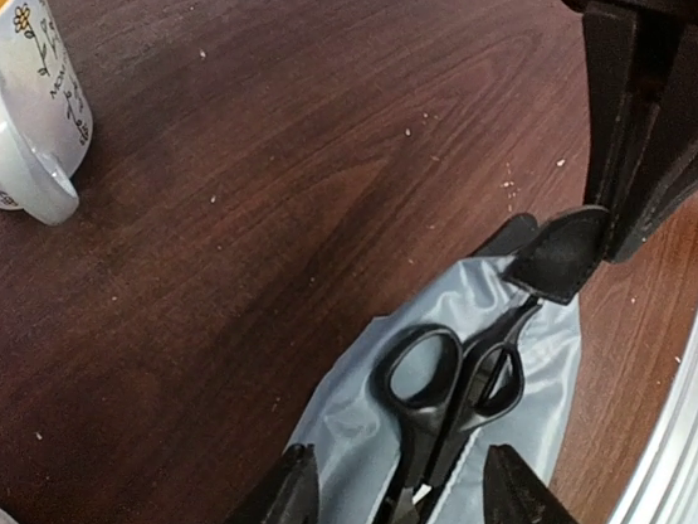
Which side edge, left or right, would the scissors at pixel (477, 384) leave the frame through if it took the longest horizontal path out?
Left
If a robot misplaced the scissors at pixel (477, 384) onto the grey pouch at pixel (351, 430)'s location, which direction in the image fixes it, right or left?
Right
